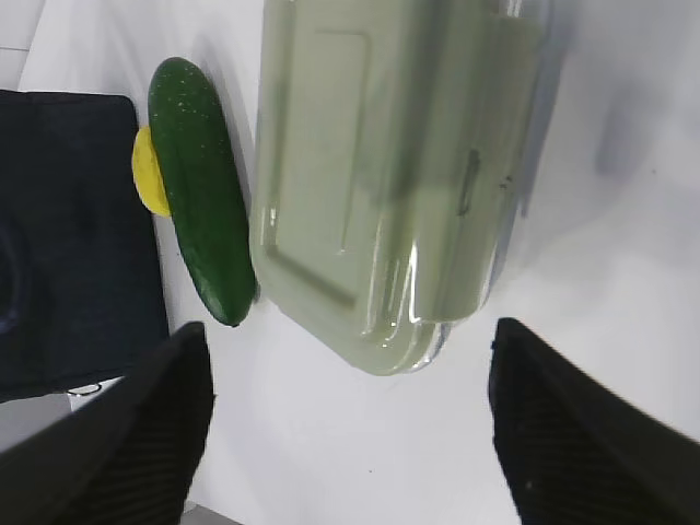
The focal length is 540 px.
Can you tell whether the cucumber at (199, 201) is broader than 8 centimeters?

Nope

what is distance of the cucumber at (199, 201) to the camera

Maybe 31.9 centimeters.

What distance is there between the cucumber at (199, 201) and the lunch box at (383, 176)?

I get 19.1 centimeters.

What's your best estimate of how long the cucumber at (199, 201) is?

About 17.3 centimeters, I think.

